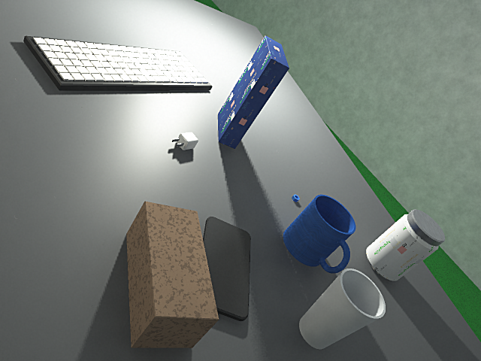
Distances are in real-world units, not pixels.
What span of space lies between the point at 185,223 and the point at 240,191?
23.3 centimetres

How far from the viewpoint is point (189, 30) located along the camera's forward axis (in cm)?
111.5

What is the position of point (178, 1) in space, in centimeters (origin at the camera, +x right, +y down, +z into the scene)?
(-18.9, -54.8, 124.0)

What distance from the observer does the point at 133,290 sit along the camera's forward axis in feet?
1.466

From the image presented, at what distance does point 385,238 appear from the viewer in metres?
0.733

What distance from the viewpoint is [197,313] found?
0.407 metres

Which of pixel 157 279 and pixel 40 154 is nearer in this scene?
pixel 157 279

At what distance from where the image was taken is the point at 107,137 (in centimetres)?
62.9

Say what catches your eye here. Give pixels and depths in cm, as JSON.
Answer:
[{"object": "cup", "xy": [340, 311], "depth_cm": 49.3}, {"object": "phone", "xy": [228, 266], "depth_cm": 55.5}]

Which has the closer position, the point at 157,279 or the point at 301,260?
the point at 157,279

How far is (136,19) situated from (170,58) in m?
0.181

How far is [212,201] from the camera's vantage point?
0.648 meters

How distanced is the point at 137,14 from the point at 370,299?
33.83 inches

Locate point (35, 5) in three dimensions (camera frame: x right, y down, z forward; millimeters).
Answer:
(-400, -342, 793)

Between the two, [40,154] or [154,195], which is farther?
[154,195]

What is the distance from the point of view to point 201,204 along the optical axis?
2.067 feet

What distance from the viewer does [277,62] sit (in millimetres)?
685

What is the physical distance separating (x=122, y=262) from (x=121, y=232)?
45mm
